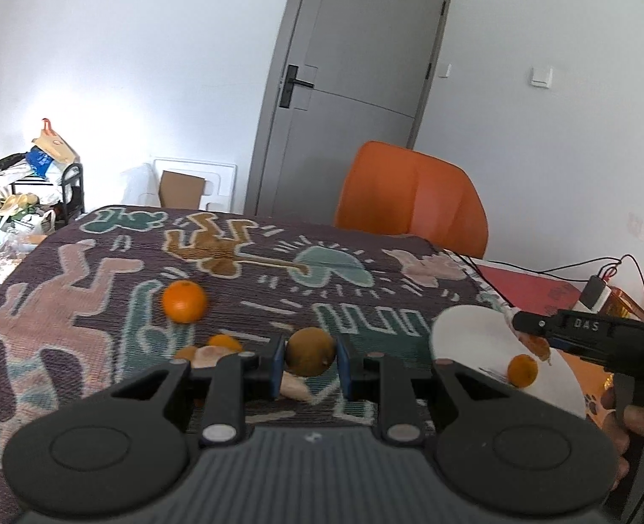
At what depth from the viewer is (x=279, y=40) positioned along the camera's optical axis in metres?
1.29

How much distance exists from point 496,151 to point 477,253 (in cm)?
56.8

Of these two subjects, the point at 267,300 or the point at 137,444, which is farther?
the point at 267,300

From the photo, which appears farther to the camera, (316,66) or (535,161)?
(316,66)

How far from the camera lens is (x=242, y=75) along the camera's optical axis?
53.23 inches

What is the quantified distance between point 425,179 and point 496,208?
471 mm

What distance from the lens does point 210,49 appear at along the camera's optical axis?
124.3 centimetres

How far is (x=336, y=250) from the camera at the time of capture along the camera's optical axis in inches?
18.00

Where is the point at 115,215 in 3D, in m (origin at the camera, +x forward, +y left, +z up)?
(0.407, 0.318, 0.073)

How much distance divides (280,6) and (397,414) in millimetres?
1756

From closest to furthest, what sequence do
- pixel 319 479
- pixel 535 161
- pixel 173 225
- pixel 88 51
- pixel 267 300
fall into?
pixel 319 479
pixel 267 300
pixel 173 225
pixel 535 161
pixel 88 51

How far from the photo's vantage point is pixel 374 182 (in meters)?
0.77

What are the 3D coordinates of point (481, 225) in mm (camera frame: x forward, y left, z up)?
(829, -464, 105)

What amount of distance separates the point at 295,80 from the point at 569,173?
4.304 ft

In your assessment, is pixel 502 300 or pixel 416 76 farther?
pixel 416 76

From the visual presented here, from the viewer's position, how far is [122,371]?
0.20 metres

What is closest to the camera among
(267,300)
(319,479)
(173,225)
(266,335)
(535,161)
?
(319,479)

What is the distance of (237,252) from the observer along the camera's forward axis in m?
0.39

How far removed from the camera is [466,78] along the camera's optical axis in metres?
1.25

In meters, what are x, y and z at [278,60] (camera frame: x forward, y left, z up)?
(1.343, 0.211, 1.016)

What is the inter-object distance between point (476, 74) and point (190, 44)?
1405mm

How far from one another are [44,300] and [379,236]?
1.716ft

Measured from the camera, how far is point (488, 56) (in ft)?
3.52
